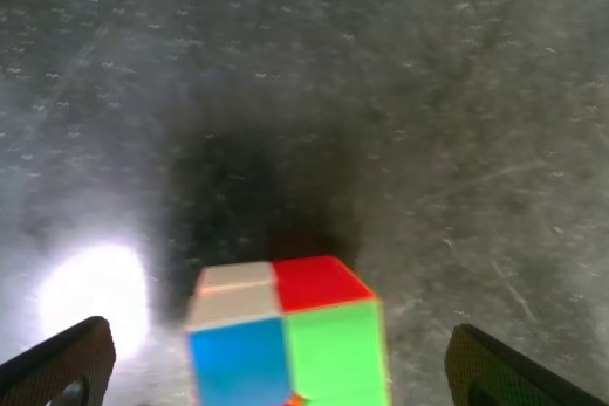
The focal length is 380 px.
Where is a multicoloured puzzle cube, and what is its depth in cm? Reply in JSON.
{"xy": [288, 341], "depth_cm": 10.4}
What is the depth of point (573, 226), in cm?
16.6
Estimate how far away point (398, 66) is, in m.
0.149
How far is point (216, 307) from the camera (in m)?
0.112
